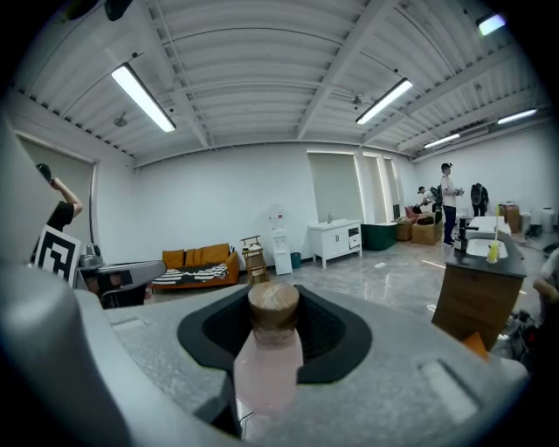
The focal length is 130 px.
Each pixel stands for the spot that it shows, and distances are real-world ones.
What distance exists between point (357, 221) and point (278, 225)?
1.636 metres

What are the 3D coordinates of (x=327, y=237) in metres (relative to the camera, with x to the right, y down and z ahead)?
(0.936, 0.307, 2.319)

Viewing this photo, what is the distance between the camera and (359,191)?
3.133 metres

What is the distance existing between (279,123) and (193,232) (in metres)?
2.734

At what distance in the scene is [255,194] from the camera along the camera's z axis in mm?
2591

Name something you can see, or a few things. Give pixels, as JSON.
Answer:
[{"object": "pink bottle", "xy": [266, 350]}]

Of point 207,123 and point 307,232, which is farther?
point 307,232

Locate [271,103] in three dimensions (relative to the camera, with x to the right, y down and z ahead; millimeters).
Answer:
(-73, -1827, 1670)

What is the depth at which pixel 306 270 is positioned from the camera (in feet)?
7.790

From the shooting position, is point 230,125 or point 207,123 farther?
point 230,125

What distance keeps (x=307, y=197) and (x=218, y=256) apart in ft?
6.963

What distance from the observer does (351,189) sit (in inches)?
121.21

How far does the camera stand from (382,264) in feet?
6.189

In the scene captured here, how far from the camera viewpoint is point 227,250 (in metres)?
2.343

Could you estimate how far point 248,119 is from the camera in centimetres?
197.1

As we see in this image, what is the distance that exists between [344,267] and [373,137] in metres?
3.052

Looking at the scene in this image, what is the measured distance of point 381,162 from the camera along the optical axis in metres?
3.222
